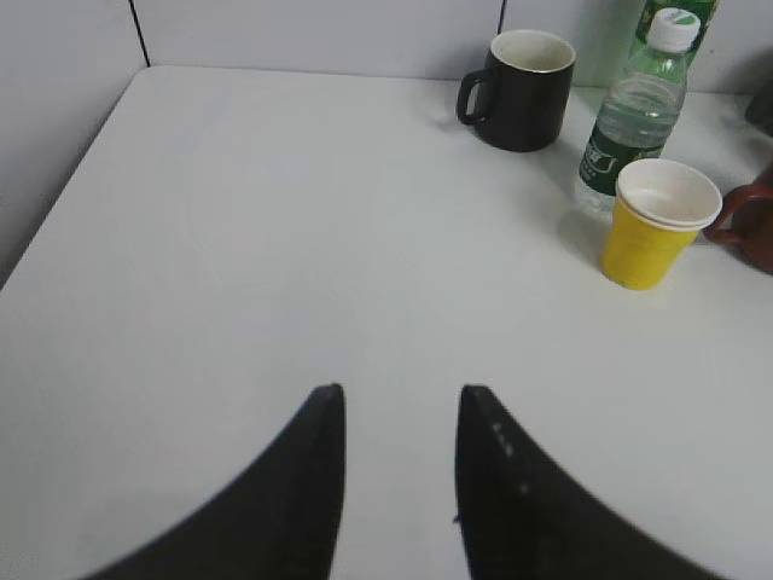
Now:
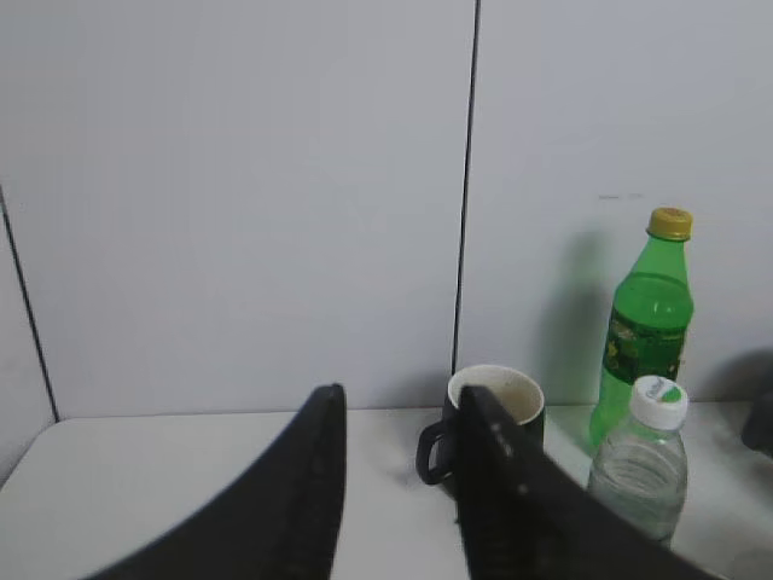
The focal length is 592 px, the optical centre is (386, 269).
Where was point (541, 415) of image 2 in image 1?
[569, 68]
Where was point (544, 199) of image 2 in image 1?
out of view
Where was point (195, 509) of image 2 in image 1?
[271, 134]
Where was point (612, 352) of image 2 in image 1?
[646, 18]
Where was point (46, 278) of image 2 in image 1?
out of view
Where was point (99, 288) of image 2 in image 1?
out of view
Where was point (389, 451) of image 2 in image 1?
[432, 109]
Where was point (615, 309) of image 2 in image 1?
out of view
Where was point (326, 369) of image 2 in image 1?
[380, 34]
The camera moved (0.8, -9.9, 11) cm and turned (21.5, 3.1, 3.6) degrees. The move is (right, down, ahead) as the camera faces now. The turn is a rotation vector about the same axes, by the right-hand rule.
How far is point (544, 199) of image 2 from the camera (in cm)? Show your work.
Same point in image 1: out of view, so can't triangulate
Depth: about 53.6 cm
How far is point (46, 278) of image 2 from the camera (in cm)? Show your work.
Same point in image 1: out of view, so can't triangulate
Depth: about 53.7 cm
